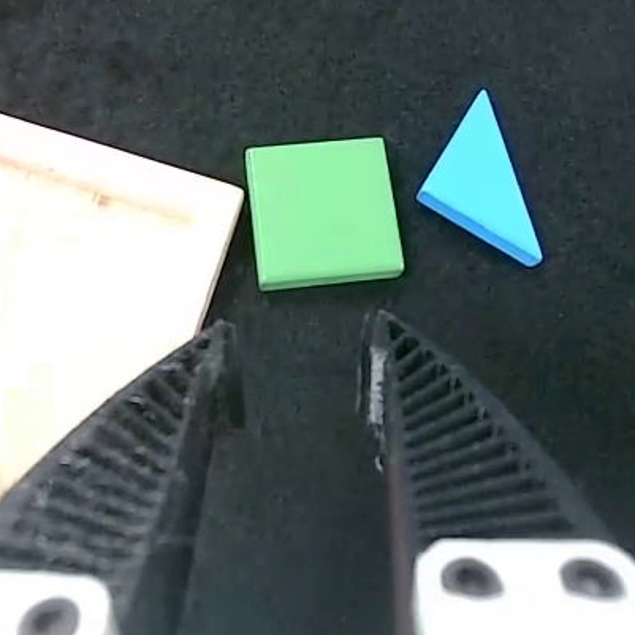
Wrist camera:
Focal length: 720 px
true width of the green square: 4 centimetres
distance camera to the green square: 18 centimetres
